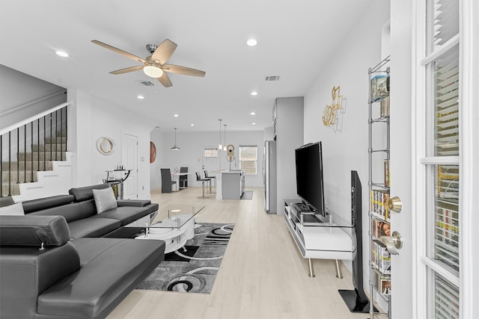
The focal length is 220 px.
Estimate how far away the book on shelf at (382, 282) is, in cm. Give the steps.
Opposite edges: (373, 271), (389, 293)
Real span ≈ 20.2 cm
Span in pixels = √((389 − 373)² + (293 − 271)²) = 27 px
Distance = focal length × real span / span in pixels = 220 × 20.2 / 27 = 164.6 cm
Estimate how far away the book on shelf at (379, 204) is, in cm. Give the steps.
Opposite edges: (382, 192), (384, 219)
Real span ≈ 21.1 cm
Span in pixels = √((384 − 382)² + (219 − 192)²) = 27 px
Distance = focal length × real span / span in pixels = 220 × 21.1 / 27 = 171.9 cm
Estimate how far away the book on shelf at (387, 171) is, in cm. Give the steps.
Opposite edges: (387, 159), (387, 187)
Real span ≈ 20.7 cm
Span in pixels = 187 − 159 = 28 px
Distance = focal length × real span / span in pixels = 220 × 20.7 / 28 = 162.6 cm
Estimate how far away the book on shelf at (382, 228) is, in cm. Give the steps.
Opposite edges: (378, 219), (378, 237)
Real span ≈ 14.1 cm
Span in pixels = 237 − 219 = 18 px
Distance = focal length × real span / span in pixels = 220 × 14.1 / 18 = 172.3 cm
